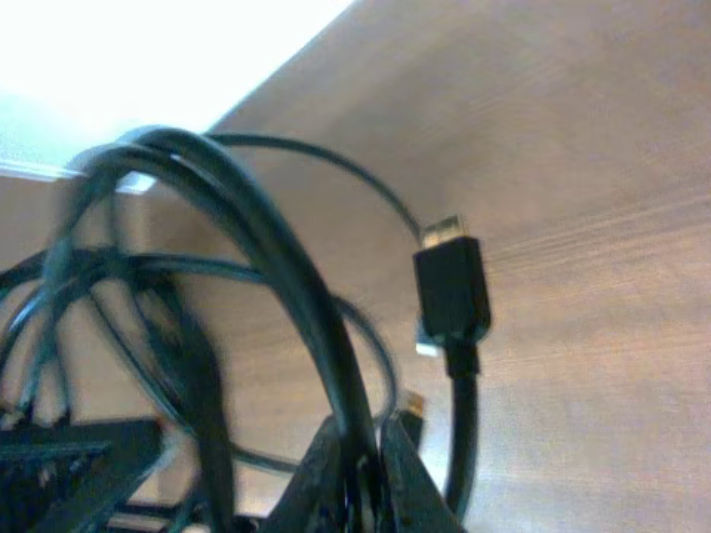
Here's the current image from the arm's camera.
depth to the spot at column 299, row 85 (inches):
27.2
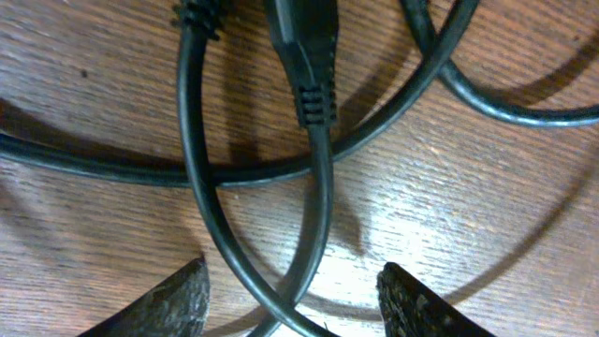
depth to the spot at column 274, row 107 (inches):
3.3
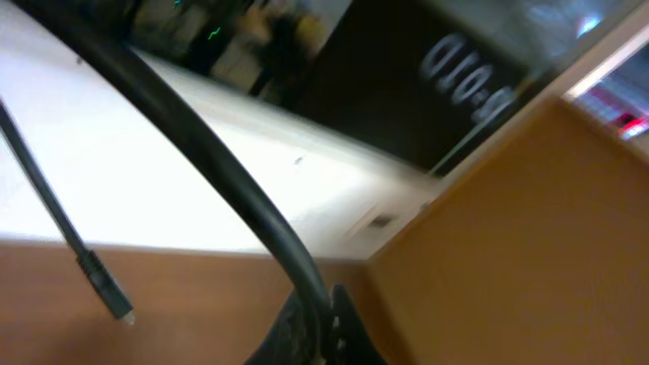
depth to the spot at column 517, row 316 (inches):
33.0
